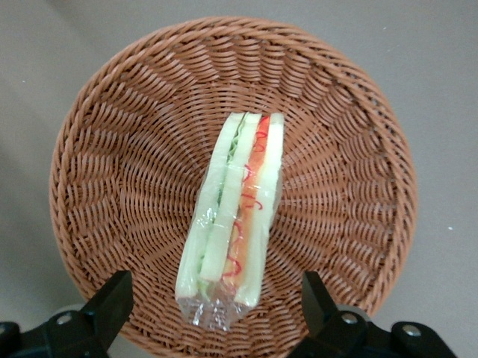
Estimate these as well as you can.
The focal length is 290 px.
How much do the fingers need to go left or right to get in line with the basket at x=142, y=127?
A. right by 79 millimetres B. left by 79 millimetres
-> B
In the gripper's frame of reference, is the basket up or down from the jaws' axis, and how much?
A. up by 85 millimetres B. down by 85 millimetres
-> A
